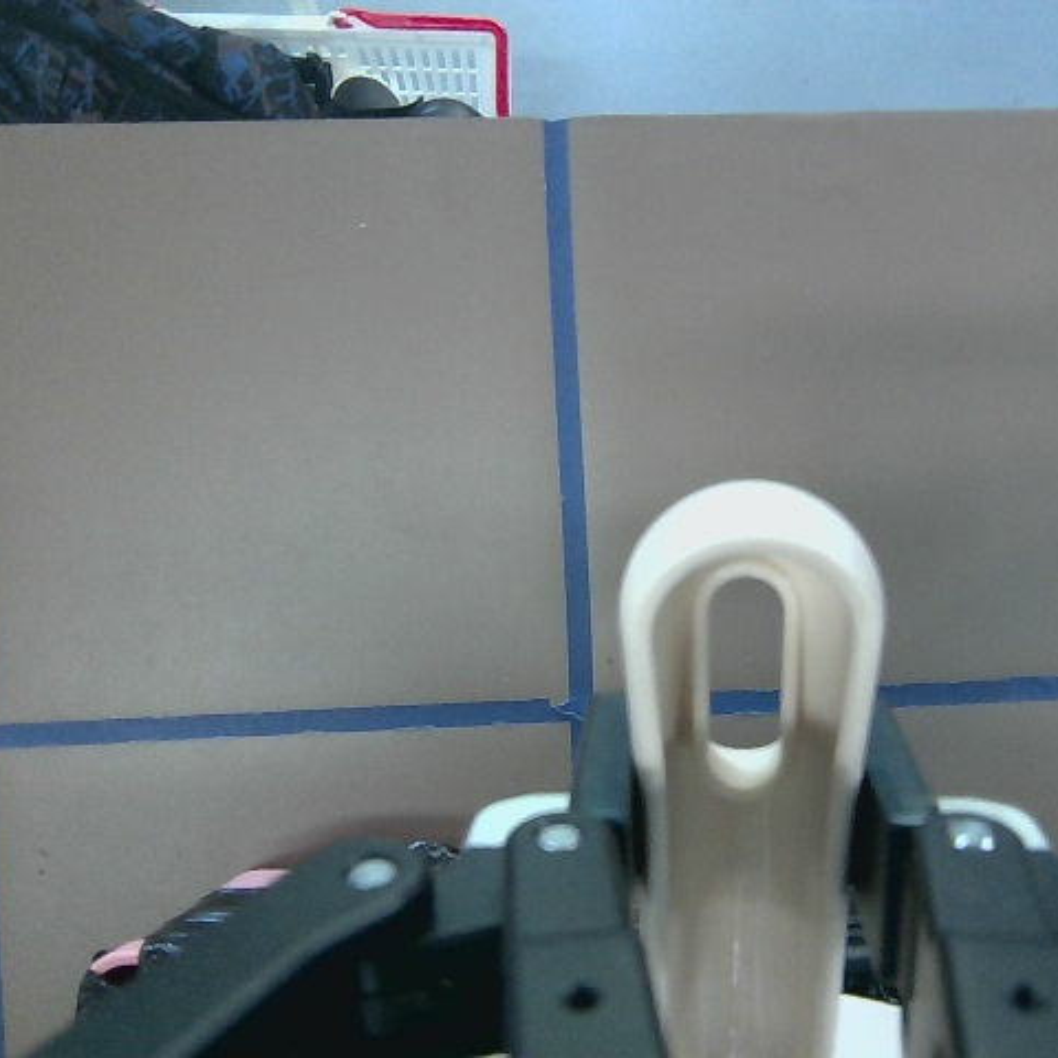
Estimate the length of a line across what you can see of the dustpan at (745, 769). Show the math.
Actual size ≈ 2.9 cm
Edge pixels: (635, 769), (862, 769)
Size in the image = 862 - 635 = 227 px
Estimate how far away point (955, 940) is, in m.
0.088
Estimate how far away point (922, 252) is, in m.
0.423
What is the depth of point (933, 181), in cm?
42.3
